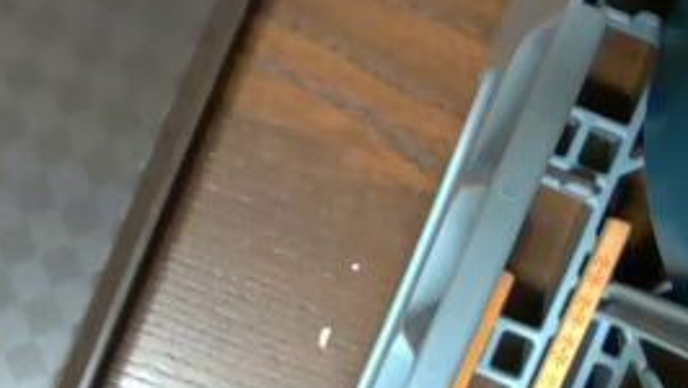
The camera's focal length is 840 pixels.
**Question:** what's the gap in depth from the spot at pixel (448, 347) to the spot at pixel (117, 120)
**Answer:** 10.1 centimeters.

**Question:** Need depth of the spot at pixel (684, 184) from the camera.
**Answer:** 20.4 centimeters.

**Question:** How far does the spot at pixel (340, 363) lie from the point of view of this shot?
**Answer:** 27.3 centimeters.

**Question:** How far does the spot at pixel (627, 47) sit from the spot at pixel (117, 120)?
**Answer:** 16.3 centimeters.

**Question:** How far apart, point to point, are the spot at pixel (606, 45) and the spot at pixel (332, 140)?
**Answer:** 9.1 centimeters.

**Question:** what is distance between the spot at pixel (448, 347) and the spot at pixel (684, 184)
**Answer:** 7.5 centimeters.

